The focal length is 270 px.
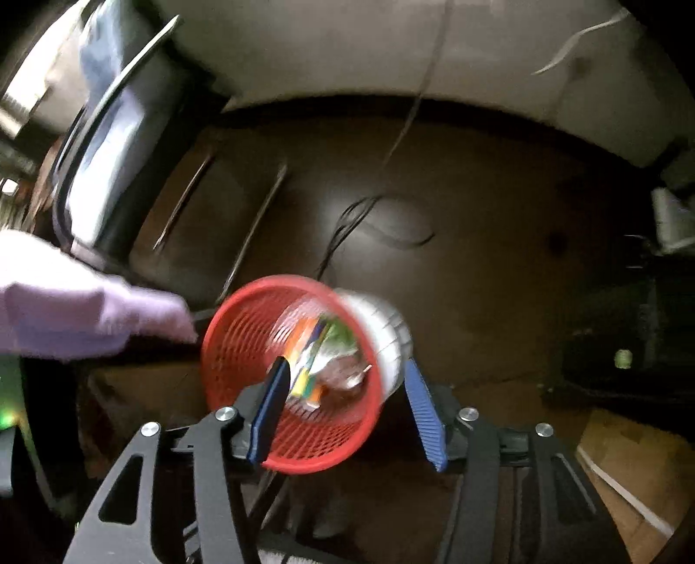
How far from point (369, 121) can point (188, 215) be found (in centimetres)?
75.1

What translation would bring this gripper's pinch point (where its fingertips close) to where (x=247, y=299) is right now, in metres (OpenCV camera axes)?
(-0.112, -0.033, 0.151)

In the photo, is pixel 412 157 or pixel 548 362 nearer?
pixel 548 362

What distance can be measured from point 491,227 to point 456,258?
0.138m

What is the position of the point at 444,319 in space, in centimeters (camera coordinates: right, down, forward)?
(23.3, 5.9, 62.5)

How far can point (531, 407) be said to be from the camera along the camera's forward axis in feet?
1.746

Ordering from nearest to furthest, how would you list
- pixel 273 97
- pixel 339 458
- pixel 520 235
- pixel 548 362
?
pixel 339 458
pixel 548 362
pixel 520 235
pixel 273 97

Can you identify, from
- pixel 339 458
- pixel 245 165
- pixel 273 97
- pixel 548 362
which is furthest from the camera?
pixel 245 165

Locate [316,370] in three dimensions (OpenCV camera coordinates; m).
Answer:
(-0.039, 0.089, 0.308)

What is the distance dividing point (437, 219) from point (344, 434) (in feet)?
1.906

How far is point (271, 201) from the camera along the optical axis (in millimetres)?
782

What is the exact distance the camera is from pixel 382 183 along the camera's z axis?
712mm

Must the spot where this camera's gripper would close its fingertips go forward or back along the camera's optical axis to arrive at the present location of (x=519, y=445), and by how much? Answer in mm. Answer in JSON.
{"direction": "back", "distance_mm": 67}

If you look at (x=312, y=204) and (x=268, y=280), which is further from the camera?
(x=312, y=204)

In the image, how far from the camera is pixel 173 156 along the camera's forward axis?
1.273 ft

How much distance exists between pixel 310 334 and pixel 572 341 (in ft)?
2.038

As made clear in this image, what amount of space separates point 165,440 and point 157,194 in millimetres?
521

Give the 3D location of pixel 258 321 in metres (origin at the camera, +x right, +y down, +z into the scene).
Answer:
(-0.113, 0.032, 0.321)

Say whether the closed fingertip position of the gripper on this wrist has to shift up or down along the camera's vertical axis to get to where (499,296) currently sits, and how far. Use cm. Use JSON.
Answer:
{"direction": "up", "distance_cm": 3.4}

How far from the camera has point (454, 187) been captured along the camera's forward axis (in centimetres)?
66.6

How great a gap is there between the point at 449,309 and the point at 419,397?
0.573 metres

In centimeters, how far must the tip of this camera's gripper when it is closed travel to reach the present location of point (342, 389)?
20.3

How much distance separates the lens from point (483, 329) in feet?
1.963

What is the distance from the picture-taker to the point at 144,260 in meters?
0.868

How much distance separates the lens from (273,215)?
772 mm

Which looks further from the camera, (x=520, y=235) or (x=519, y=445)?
(x=520, y=235)

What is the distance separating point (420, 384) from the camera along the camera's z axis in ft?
0.319
